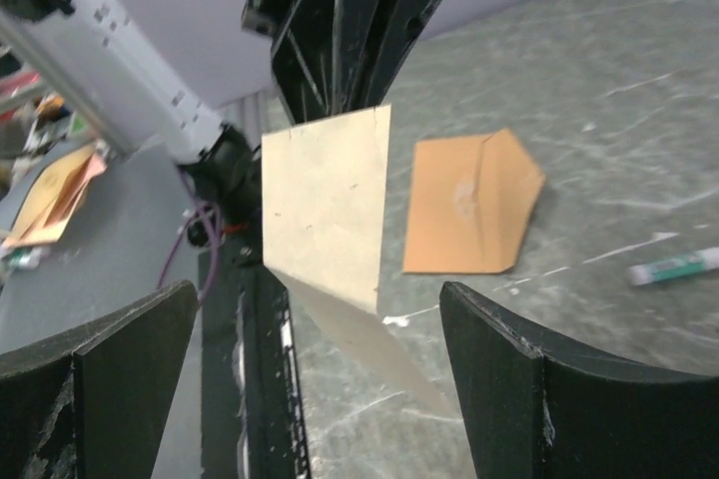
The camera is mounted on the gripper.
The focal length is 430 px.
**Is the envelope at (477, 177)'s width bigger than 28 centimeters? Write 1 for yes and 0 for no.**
0

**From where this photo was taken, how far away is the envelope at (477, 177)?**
Around 56.6 centimeters

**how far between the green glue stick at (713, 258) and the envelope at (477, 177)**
Around 25.5 centimeters

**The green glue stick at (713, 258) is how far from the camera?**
Around 41.1 centimeters

